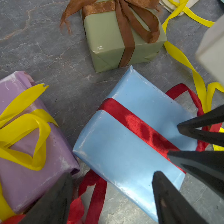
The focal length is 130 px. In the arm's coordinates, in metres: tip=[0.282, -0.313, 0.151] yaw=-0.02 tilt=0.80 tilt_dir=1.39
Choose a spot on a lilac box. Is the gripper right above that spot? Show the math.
Lilac box: pixel (17, 182)
Spot straight below the gripper: (101, 170)
Gap right in the picture ≈ -0.084 m
Gap up in the picture ≈ -0.011 m
Picture right, in the arm's axes = (cos(yaw), sin(yaw)) = (cos(-0.02), sin(-0.02)) = (1.000, -0.020)
Picture up, in the arm's axes = (-sin(yaw), cos(yaw)) = (0.020, 1.000)
Move = gap right * picture right + gap up * picture up = -0.084 * (1.000, -0.020) + (-0.011) * (0.020, 1.000) = (-0.084, -0.009) m
Target = tip + move = (0.282, -0.313) + (-0.084, -0.009) = (0.198, -0.322) m
Distance to move = sqrt((-0.084)^2 + (-0.009)^2) = 0.084 m
Lined up (within 0.02 m)? 0.084 >= 0.02, so no
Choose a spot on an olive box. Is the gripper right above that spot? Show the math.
Olive box: pixel (107, 34)
Spot straight below the gripper: (101, 170)
Gap right in the picture ≈ 0.007 m
Gap up in the picture ≈ 0.186 m
Picture right, in the arm's axes = (cos(yaw), sin(yaw)) = (cos(-0.02), sin(-0.02)) = (1.000, -0.020)
Picture up, in the arm's axes = (-sin(yaw), cos(yaw)) = (0.020, 1.000)
Move = gap right * picture right + gap up * picture up = 0.007 * (1.000, -0.020) + 0.186 * (0.020, 1.000) = (0.011, 0.186) m
Target = tip + move = (0.282, -0.313) + (0.011, 0.186) = (0.293, -0.127) m
Distance to move = sqrt(0.011^2 + 0.186^2) = 0.186 m
Lined up (within 0.02 m)? 0.186 >= 0.02, so no
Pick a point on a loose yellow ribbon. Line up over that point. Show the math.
Loose yellow ribbon: pixel (200, 87)
Spot straight below the gripper: (101, 170)
Gap right in the picture ≈ 0.219 m
Gap up in the picture ≈ 0.140 m
Picture right, in the arm's axes = (cos(yaw), sin(yaw)) = (cos(-0.02), sin(-0.02)) = (1.000, -0.020)
Picture up, in the arm's axes = (-sin(yaw), cos(yaw)) = (0.020, 1.000)
Move = gap right * picture right + gap up * picture up = 0.219 * (1.000, -0.020) + 0.140 * (0.020, 1.000) = (0.222, 0.136) m
Target = tip + move = (0.282, -0.313) + (0.222, 0.136) = (0.504, -0.177) m
Distance to move = sqrt(0.222^2 + 0.136^2) = 0.260 m
Already lined up (within 0.02 m)? 0.260 >= 0.02, so no
